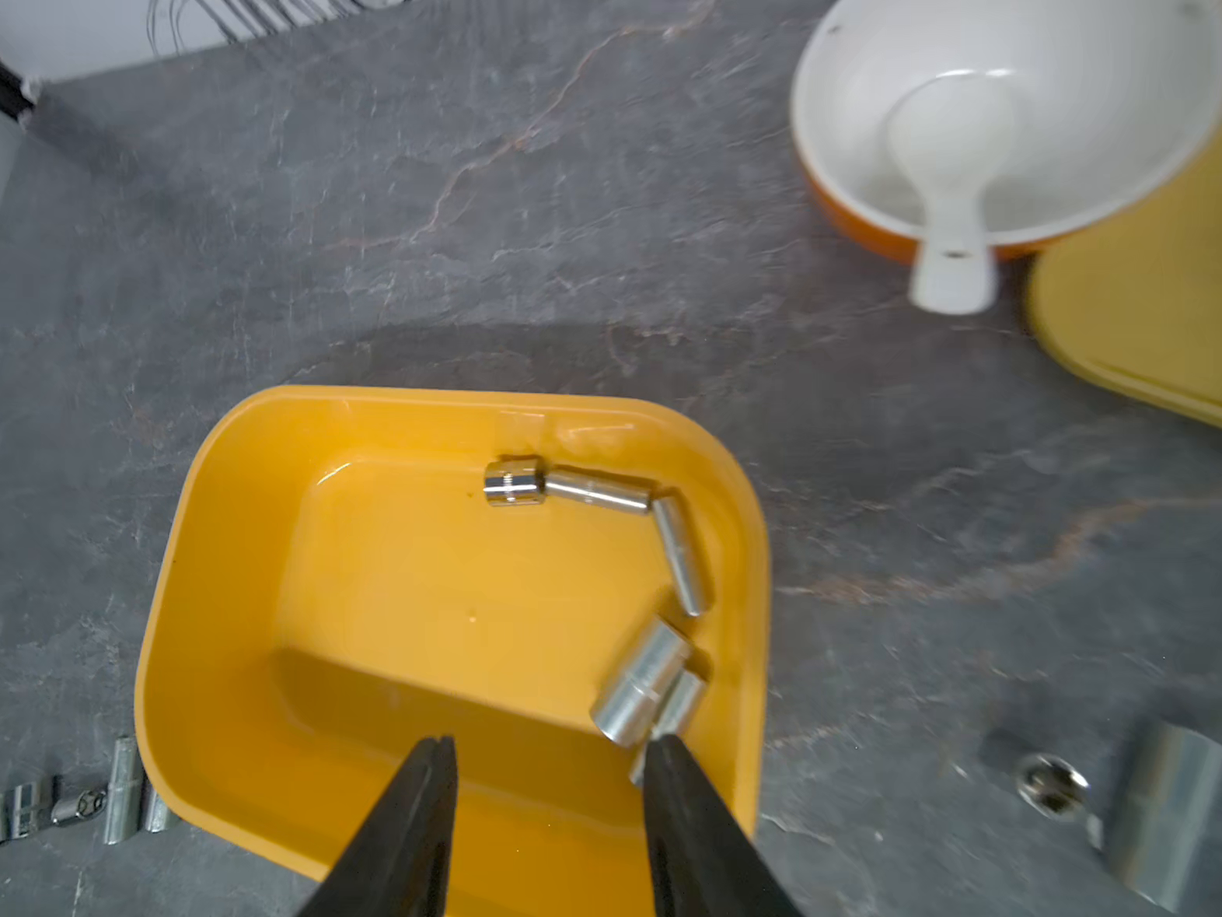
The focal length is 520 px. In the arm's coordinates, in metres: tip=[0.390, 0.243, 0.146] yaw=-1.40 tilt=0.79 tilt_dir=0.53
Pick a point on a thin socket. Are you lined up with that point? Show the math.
Thin socket: pixel (687, 700)
Where the gripper would land if lowered vertically: (649, 688)
Gap right in the image ≈ 0.014 m
Gap up in the image ≈ -0.003 m
Image right, in the arm's axes = (cos(yaw), sin(yaw)) = (cos(-1.40), sin(-1.40)) = (0.170, -0.985)
Image up, in the arm's axes = (-sin(yaw), cos(yaw)) = (0.985, 0.170)
Move = gap right × image right + gap up × image up = 0.014 × (0.170, -0.985) + (-0.003) × (0.985, 0.170) = (-0.001, -0.014) m
Target = tip + move = (0.390, 0.243) + (-0.001, -0.014) = (0.389, 0.229) m
Length of the move = √((-0.001)² + (-0.014)²) = 0.014 m
Lined up (within 0.02 m)? 0.014 < 0.02, so yes
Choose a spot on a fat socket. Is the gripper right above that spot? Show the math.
Fat socket: pixel (640, 684)
Where the gripper would land if lowered vertically: (649, 688)
Gap right in the image ≈ -0.004 m
Gap up in the image ≈ 0.002 m
Image right, in the arm's axes = (cos(yaw), sin(yaw)) = (cos(-1.40), sin(-1.40)) = (0.170, -0.985)
Image up, in the arm's axes = (-sin(yaw), cos(yaw)) = (0.985, 0.170)
Move = gap right × image right + gap up × image up = -0.004 × (0.170, -0.985) + 0.002 × (0.985, 0.170) = (0.001, 0.004) m
Target = tip + move = (0.390, 0.243) + (0.001, 0.004) = (0.391, 0.247) m
Length of the move = √(0.001² + 0.004²) = 0.004 m
Lined up (within 0.02 m)? 0.004 < 0.02, so yes
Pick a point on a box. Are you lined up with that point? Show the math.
Box: pixel (204, 605)
Where the gripper would land if lowered vertically: (649, 688)
Gap right in the image ≈ -0.198 m
Gap up in the image ≈ 0.028 m
Image right, in the arm's axes = (cos(yaw), sin(yaw)) = (cos(-1.40), sin(-1.40)) = (0.170, -0.985)
Image up, in the arm's axes = (-sin(yaw), cos(yaw)) = (0.985, 0.170)
Move = gap right × image right + gap up × image up = -0.198 × (0.170, -0.985) + 0.028 × (0.985, 0.170) = (-0.006, 0.200) m
Target = tip + move = (0.390, 0.243) + (-0.006, 0.200) = (0.384, 0.443) m
Length of the move = √((-0.006)² + 0.200²) = 0.200 m
Lined up (within 0.02 m)? 0.200 ≥ 0.02, so no
